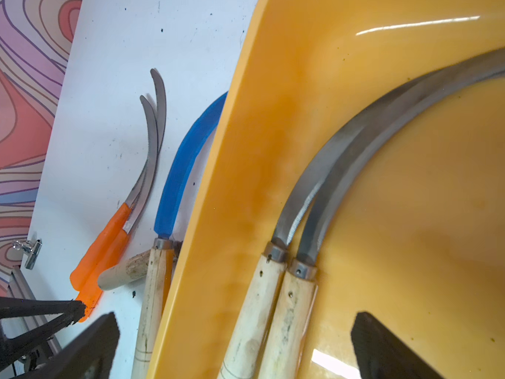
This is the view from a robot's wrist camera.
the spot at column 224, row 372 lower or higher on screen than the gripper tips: Lower.
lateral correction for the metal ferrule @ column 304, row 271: Right.
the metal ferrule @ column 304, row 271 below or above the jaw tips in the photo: Above.
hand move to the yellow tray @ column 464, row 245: 0.11 m to the right, 0.01 m up and 0.04 m forward.
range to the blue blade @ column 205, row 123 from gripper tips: 0.18 m.
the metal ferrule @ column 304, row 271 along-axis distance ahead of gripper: 0.05 m.
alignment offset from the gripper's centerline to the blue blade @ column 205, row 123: 0.03 m to the left and 0.03 m up.
